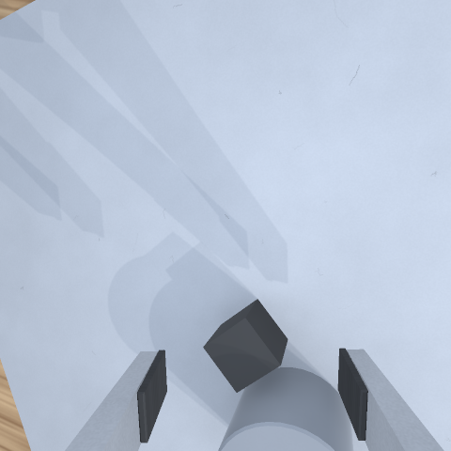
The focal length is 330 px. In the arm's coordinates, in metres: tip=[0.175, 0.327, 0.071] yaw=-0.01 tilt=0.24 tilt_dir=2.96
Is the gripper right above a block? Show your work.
Block: pixel (247, 346)
Where the gripper would land: (259, 352)
Offset right in the image ≈ -0.005 m
Offset up in the image ≈ 0.003 m
Image right, in the arm's axes = (cos(yaw), sin(yaw)) = (cos(-0.01), sin(-0.01)) = (1.000, -0.010)
Image up, in the arm's axes = (-sin(yaw), cos(yaw)) = (0.010, 1.000)
Move = offset right × image right + offset up × image up = -0.005 × (1.000, -0.010) + 0.003 × (0.010, 1.000) = (-0.005, 0.003) m
Target = tip + move = (0.175, 0.327) + (-0.005, 0.003) = (0.170, 0.330) m
Length of the move = √((-0.005)² + 0.003²) = 0.006 m
Lined up (within 0.02 m)? 0.006 < 0.02, so yes
